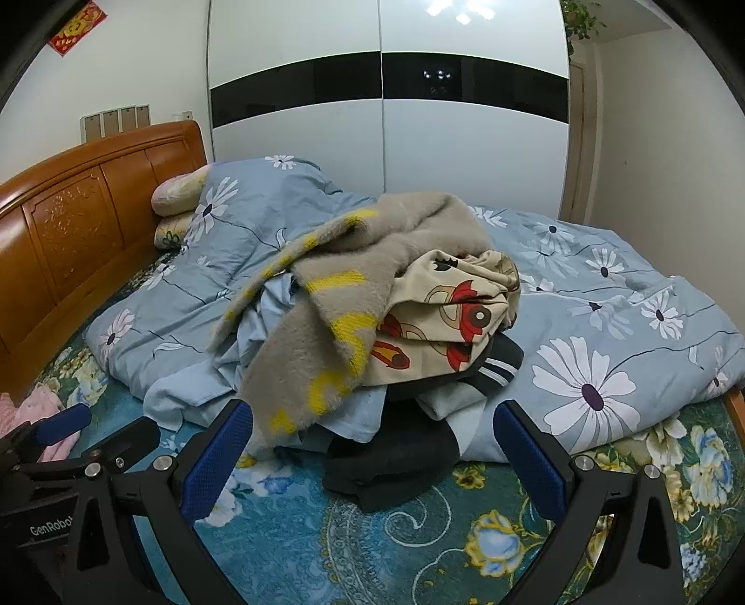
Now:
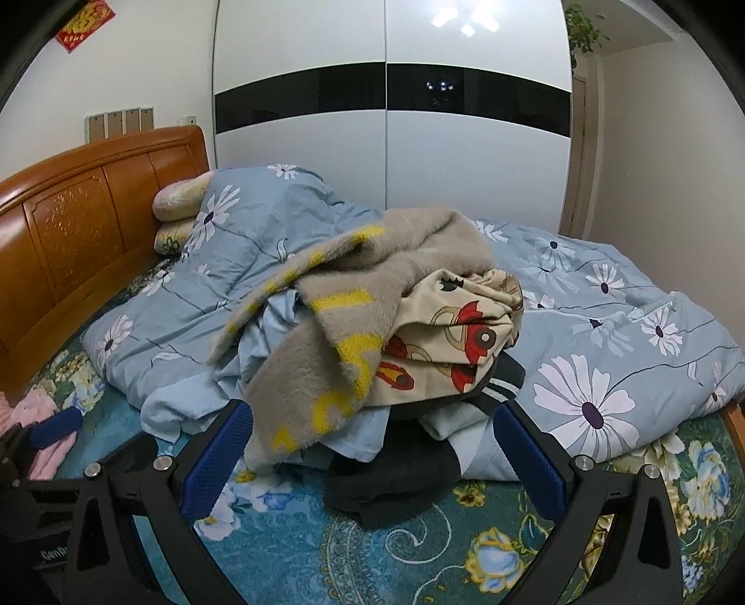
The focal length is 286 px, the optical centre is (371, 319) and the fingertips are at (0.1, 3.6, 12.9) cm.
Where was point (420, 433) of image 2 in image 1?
[417, 412]
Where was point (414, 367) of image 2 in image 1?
[409, 347]
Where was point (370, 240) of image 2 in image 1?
[362, 222]
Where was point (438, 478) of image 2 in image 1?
[436, 459]
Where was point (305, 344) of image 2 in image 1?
[301, 325]
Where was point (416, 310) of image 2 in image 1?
[409, 289]
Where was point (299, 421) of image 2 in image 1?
[296, 402]
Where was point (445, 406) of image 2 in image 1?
[442, 385]
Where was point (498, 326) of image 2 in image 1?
[493, 305]
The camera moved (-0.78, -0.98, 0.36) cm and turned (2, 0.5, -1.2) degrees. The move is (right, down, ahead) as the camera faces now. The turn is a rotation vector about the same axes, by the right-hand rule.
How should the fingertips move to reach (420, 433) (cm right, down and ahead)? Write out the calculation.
Match in image 1: (417, 412)
Lens distortion: small
With the camera's turn undone = (417, 412) rotated by (-2, -0.5, 1.2) degrees = (413, 424)
Parallax in y = 424 - 433 = -9 px, too small to triangulate
Depth by eye: about 30.8 cm
Right of the camera: about 5.6 cm
Down from the camera: about 13.1 cm
From the fingertips = (right, down, depth) - fingertips = (5.6, 13.1, 30.8) - (0.1, 3.6, 12.9) = (5.5, 9.5, 17.9) cm
Between the fingers? no
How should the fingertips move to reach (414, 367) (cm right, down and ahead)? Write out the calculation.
Match in image 1: (409, 347)
Lens distortion: small
With the camera's turn undone = (409, 347) rotated by (-2, -0.5, 1.2) degrees = (406, 358)
Parallax in y = 358 - 367 = -9 px, too small to triangulate
Depth by eye: about 27.5 cm
Right of the camera = (x - centre x) * depth / focal length = (414 - 371) * 27.5 / 286 = 4.1 cm
Down from the camera = (y - centre y) * depth / focal length = (367 - 319) * 27.5 / 286 = 4.6 cm
From the fingertips = (right, down, depth) - fingertips = (4.1, 4.6, 27.5) - (0.1, 3.6, 12.9) = (4.0, 1.0, 14.6) cm
Between the fingers? no
